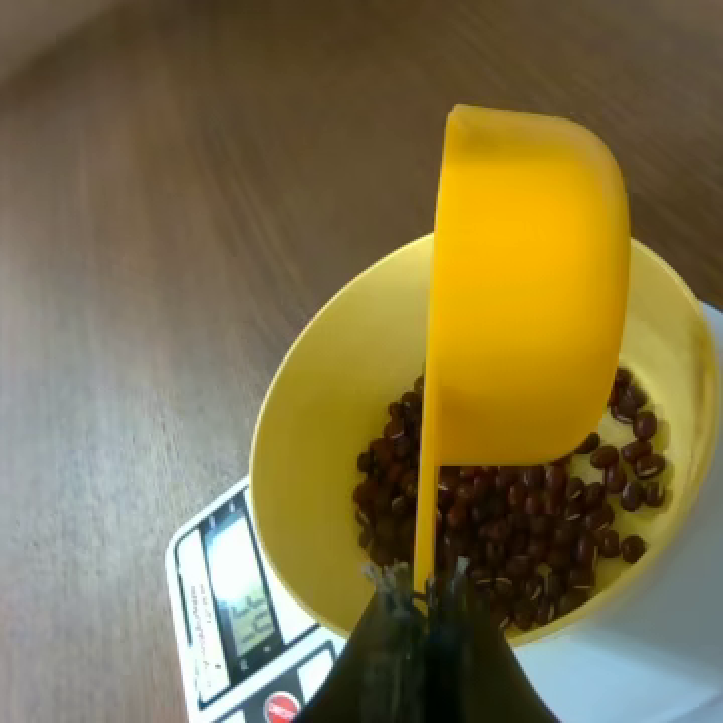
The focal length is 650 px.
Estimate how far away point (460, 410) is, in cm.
11.6
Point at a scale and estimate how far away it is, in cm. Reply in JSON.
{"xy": [689, 653], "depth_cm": 15.3}
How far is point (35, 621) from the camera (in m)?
0.288
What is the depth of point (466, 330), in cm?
11.0
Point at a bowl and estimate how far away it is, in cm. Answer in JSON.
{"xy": [354, 360], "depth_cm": 20.4}
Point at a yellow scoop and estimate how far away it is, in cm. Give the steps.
Pixel: (529, 290)
Opposite edges: (427, 348), (616, 362)
Apparent size = √((616 - 427)² + (362 - 348)²) = 190 px
True size ≈ 3.4 cm
Depth = focal length × true size / apparent size = 650 × 3.4 / 190 = 11.6 cm
